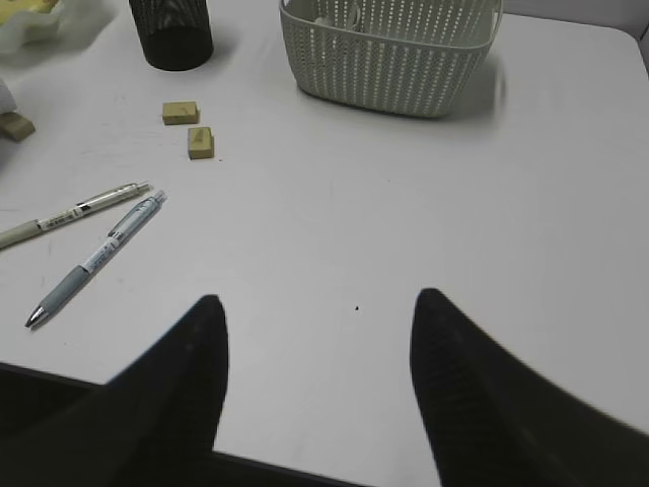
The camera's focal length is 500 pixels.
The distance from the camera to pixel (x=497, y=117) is 20 inches.
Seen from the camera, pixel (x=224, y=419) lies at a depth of 13 inches.
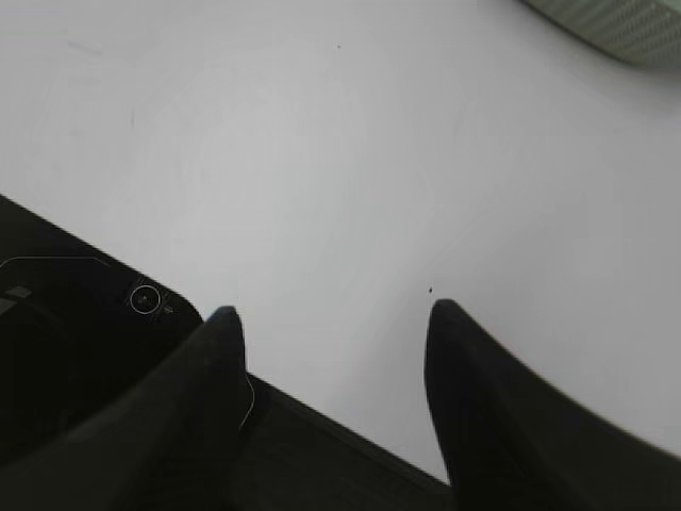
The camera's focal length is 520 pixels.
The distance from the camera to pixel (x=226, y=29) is 15 inches.
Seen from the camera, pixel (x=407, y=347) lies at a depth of 15 inches.
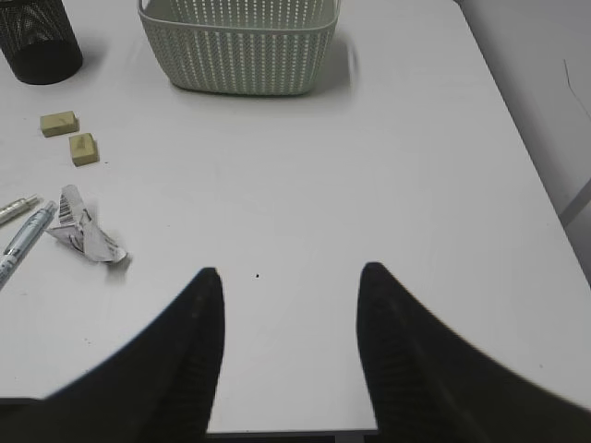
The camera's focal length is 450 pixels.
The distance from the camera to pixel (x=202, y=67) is 19 inches.
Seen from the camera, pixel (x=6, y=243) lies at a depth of 15 inches.
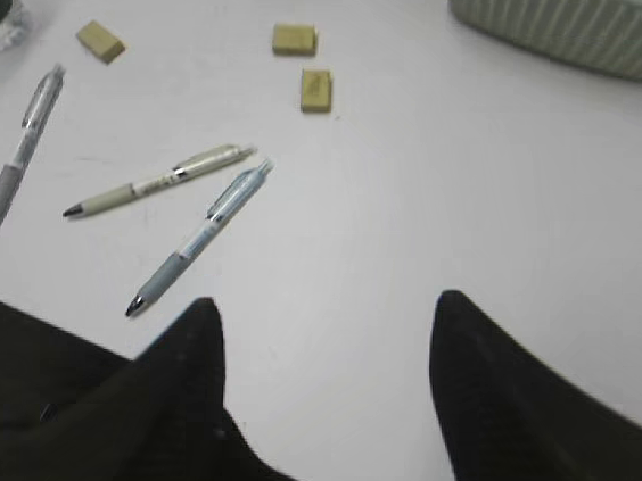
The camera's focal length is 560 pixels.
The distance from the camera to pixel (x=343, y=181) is 16 inches.
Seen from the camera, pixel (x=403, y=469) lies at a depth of 14 inches.
